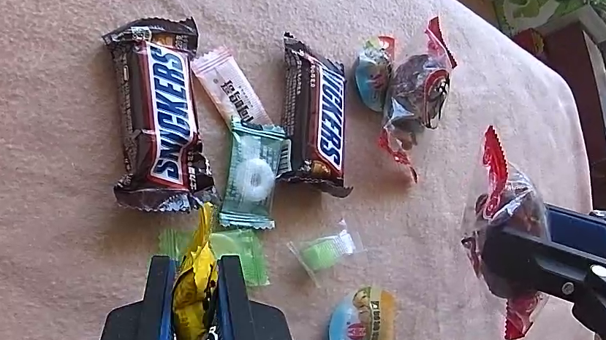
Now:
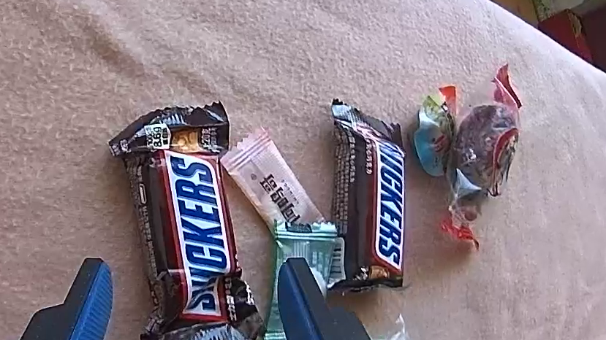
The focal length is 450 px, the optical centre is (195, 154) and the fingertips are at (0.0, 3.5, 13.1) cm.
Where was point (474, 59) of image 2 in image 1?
[416, 28]
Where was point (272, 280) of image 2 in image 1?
[227, 168]
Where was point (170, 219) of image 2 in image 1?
[147, 91]
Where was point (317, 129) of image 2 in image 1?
[271, 57]
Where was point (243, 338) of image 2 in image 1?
[202, 205]
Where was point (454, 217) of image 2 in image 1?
[389, 138]
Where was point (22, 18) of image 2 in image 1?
out of view
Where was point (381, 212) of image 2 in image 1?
[322, 118]
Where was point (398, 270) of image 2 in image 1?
[338, 171]
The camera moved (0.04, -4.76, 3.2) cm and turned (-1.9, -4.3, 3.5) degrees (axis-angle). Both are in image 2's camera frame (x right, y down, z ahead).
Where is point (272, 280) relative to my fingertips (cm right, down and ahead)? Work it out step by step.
In image 1: (227, 168)
Lens distortion: small
With the camera's turn undone = (227, 168) rotated by (1.9, 4.3, -3.5) degrees = (261, 150)
Disparity in y = 150 - 280 = -130 px
Pixels from centre = 150 - 154 = -4 px
Depth = (focal length * move down - pixels from centre * move ahead) / disparity = (450 * (-4.76) - (-4) * 3.2) / (-130) = (-2142 - (-12.8)) / (-130) = -2129.2 / (-130) = 16.4 cm
Right of the camera ~ 2.9 cm
Down from the camera ~ 4.8 cm
From the fingertips = (right, down, depth) - fingertips = (2.9, 4.8, 16.4) - (0.0, 3.5, 13.1) = (2.9, 1.3, 3.3) cm
If I closed now, would that point be between the fingertips? no
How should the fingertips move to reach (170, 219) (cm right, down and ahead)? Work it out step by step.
In image 1: (147, 91)
Lens distortion: small
With the camera's turn undone = (147, 91) rotated by (1.9, 4.3, -3.5) degrees = (177, 78)
Disparity in y = 78 - 219 = -141 px
Pixels from centre = 78 - 154 = -76 px
Depth = (focal length * move down - pixels from centre * move ahead) / disparity = (450 * (-4.76) - (-76) * 3.2) / (-141) = (-2142 - (-243.2)) / (-141) = -1898.8 / (-141) = 13.5 cm
Right of the camera = (x - centre x) * depth / focal length = (170 - 195) * 13.5 / 450 = -0.8 cm
Down from the camera = (y - centre y) * depth / focal length = (219 - 154) * 13.5 / 450 = 1.9 cm
From the fingertips = (right, down, depth) - fingertips = (-0.8, 1.9, 13.5) - (0.0, 3.5, 13.1) = (-0.8, -1.6, 0.4) cm
If I closed now, would that point be between the fingertips? maybe
